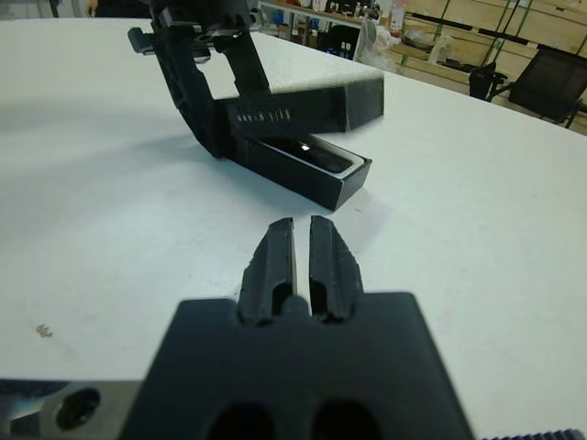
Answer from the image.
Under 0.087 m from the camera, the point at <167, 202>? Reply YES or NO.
NO.
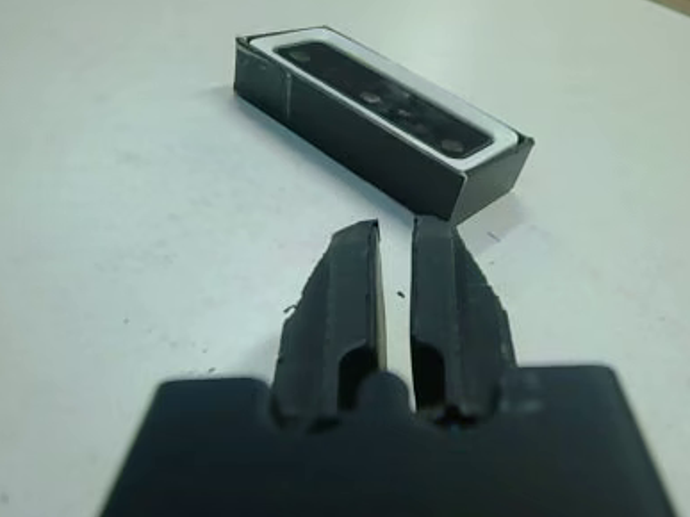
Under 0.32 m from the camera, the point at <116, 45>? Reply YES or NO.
YES.
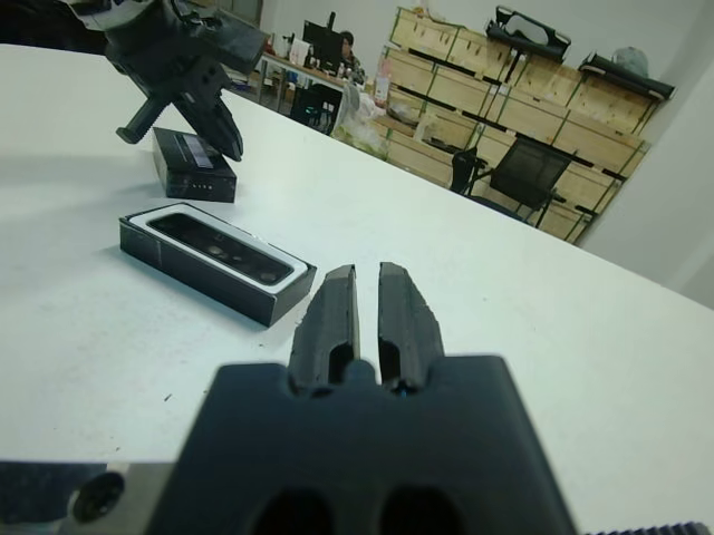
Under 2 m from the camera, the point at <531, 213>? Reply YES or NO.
NO.
